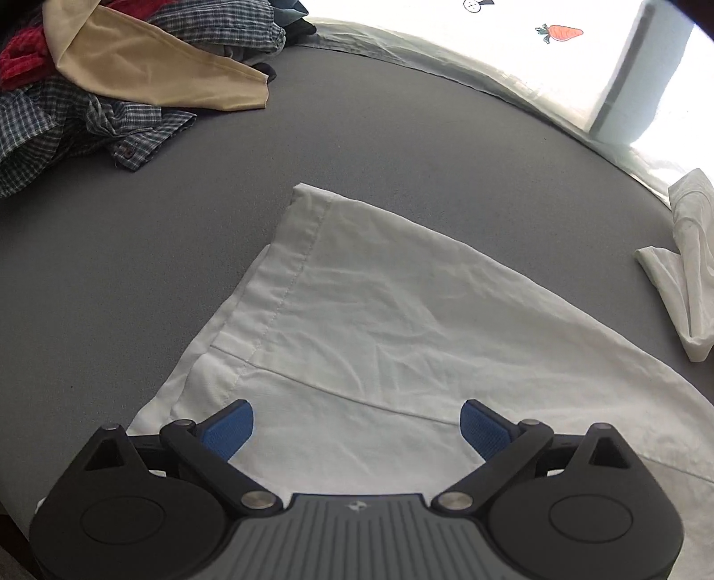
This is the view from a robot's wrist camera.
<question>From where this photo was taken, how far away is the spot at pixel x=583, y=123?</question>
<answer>0.352 m</answer>
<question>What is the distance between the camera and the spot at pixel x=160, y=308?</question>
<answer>0.186 m</answer>
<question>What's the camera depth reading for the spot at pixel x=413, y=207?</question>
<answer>0.242 m</answer>
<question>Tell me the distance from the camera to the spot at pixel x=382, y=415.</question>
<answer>0.163 m</answer>
